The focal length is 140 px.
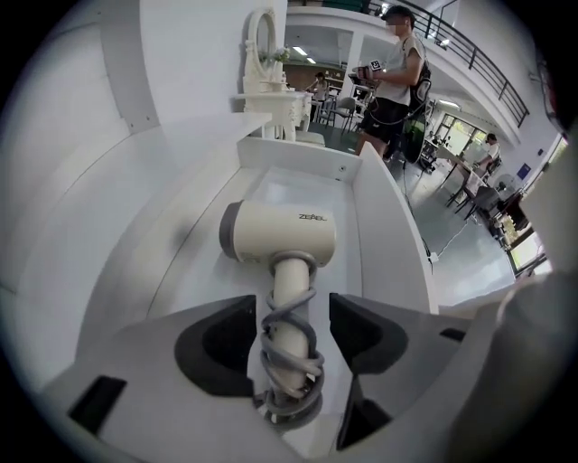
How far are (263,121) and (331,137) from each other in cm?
299.9

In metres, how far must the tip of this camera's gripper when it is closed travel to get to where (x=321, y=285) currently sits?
0.069

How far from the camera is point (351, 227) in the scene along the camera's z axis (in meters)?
0.226

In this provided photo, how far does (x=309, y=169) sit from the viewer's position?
300mm

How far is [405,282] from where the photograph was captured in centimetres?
9.8

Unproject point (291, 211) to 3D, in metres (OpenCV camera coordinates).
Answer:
(-0.001, -0.020, 0.137)

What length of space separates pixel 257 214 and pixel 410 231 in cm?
14.9

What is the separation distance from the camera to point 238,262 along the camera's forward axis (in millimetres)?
180

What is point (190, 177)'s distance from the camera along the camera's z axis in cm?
11.4

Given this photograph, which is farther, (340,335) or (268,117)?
(268,117)

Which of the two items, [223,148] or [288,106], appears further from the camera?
[288,106]

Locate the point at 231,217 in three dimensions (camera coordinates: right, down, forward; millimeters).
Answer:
(-61, -13, 129)

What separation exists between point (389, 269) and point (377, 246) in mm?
38

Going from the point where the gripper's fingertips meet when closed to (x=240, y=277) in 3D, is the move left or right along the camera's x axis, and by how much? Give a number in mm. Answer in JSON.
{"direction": "left", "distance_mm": 77}

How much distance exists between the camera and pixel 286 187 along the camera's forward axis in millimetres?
275

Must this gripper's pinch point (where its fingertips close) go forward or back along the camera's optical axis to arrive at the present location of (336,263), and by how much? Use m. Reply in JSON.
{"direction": "forward", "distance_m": 0.078}

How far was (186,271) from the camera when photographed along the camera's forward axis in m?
0.166

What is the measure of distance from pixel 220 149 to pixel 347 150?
2.608 metres

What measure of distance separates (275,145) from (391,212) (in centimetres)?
26.6

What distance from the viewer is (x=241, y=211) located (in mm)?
132

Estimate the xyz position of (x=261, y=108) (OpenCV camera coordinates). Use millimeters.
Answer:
(-223, -885, 774)

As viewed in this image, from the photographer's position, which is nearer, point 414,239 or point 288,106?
point 414,239

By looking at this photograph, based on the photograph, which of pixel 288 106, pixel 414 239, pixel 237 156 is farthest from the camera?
pixel 288 106

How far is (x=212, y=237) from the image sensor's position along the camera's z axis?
201 millimetres

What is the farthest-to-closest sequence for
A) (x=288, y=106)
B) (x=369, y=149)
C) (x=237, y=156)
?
(x=288, y=106), (x=237, y=156), (x=369, y=149)

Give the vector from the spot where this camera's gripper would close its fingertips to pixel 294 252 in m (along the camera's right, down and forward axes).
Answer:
(-0.006, -0.032, 0.018)

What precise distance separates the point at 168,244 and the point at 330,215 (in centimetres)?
23.1
